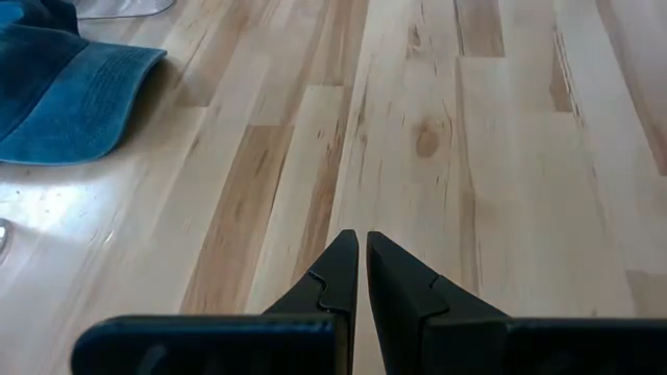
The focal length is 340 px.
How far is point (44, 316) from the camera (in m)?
0.244
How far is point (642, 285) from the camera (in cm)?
20.6
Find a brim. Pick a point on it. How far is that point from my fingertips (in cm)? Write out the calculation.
Where the fingertips would meet: at (367, 249), depth: about 11.0 cm
Brim: at (68, 133), depth: about 29.9 cm
Ahead = object depth - fingertip depth = 29.9 - 11.0 = 18.9 cm
Right of the fingertips: about -25.0 cm
Down from the fingertips: about -7.0 cm
Total distance = sqrt(ahead^2 + right^2 + down^2) = sqrt(18.9^2 + (-25.0)^2 + (-7.0)^2) = 32.1 cm
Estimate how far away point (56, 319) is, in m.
0.241
